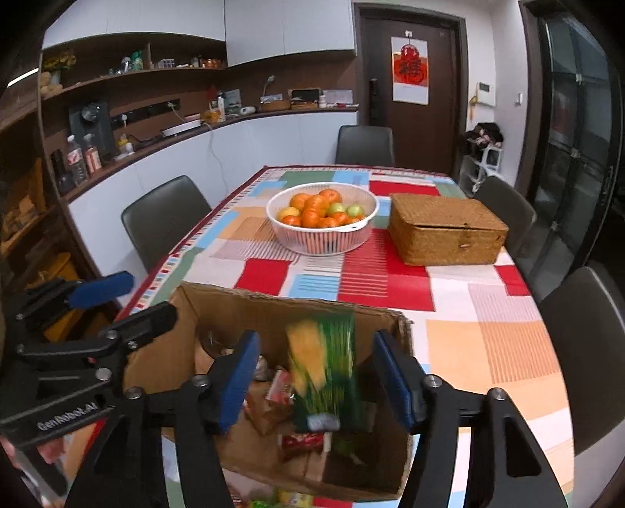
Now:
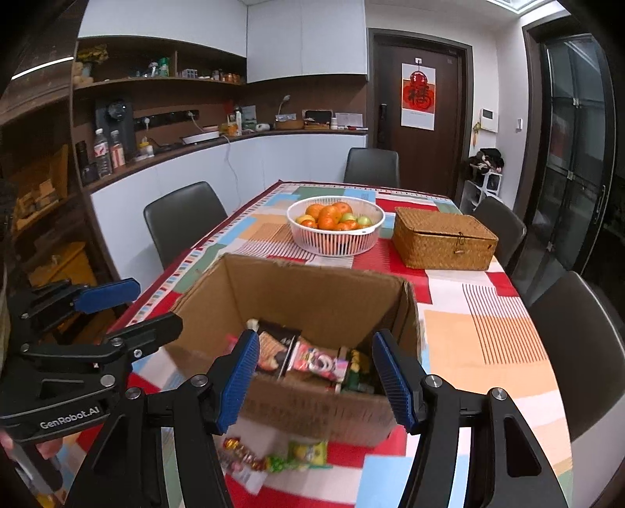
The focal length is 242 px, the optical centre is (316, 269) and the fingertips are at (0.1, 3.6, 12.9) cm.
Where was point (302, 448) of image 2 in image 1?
[287, 493]
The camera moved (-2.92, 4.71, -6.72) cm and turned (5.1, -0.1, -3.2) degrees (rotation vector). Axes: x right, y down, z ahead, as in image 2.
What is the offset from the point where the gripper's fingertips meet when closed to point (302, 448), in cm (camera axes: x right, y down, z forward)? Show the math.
In image 1: (287, 493)
Lens distortion: too large to triangulate
Depth ≈ 21.6 cm
Right of the camera ≈ -1.5 cm
Down from the camera ≈ 20.1 cm
Offset = (right, down, depth) − fingertips = (-1.5, 20.1, 21.6) − (0.1, 3.6, 12.9) = (-1.6, 16.5, 8.7) cm
Between the fingers? no
